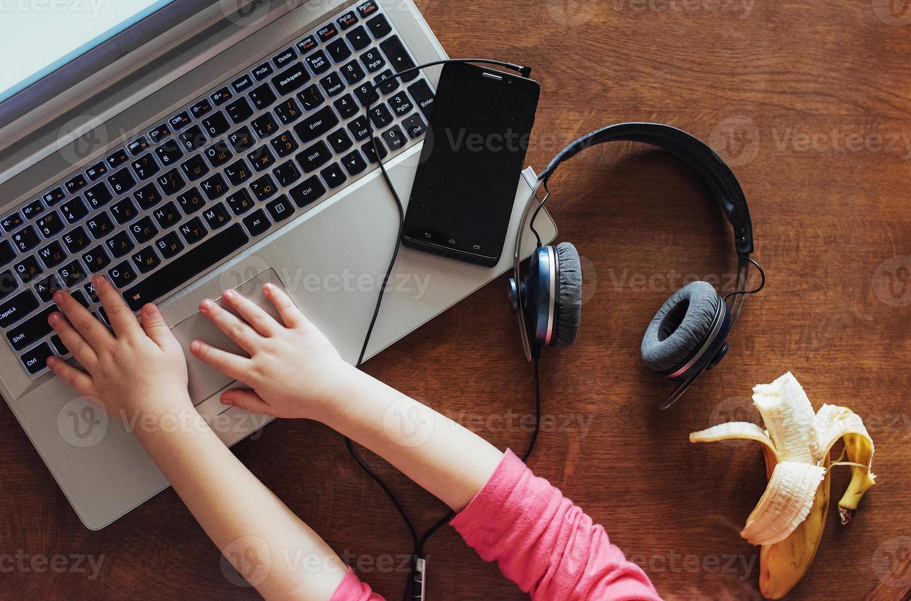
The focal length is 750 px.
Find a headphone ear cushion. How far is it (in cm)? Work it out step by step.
Location: (567, 295)
Opposite edges: (566, 346), (569, 243)
Span in the image = √((569 − 566)² + (346 − 243)²) = 103 px
Real span ≈ 7.2 cm
Distance = focal length × real span ÷ span in the image = 750 × 7.2 ÷ 103 = 52.4 cm
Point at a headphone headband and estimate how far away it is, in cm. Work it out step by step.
Location: (684, 153)
Opposite edges: (593, 131), (744, 199)
Span in the image = √((744 − 593)² + (199 − 131)²) = 166 px
Real span ≈ 12.1 cm
Distance = focal length × real span ÷ span in the image = 750 × 12.1 ÷ 166 = 54.7 cm
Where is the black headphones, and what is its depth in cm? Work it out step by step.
Location: (682, 314)
Opposite edges: (523, 342), (744, 205)
Span in the image = √((744 − 523)² + (342 − 205)²) = 260 px
Real span ≈ 18.4 cm
Distance = focal length × real span ÷ span in the image = 750 × 18.4 ÷ 260 = 53.1 cm
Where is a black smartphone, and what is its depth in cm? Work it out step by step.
Location: (471, 163)
Opposite edges: (449, 256), (493, 70)
Span in the image = √((493 − 449)² + (256 − 70)²) = 191 px
Real span ≈ 13.7 cm
Distance = focal length × real span ÷ span in the image = 750 × 13.7 ÷ 191 = 53.8 cm
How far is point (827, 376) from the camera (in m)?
0.583
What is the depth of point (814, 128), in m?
0.588
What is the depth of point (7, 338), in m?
0.506
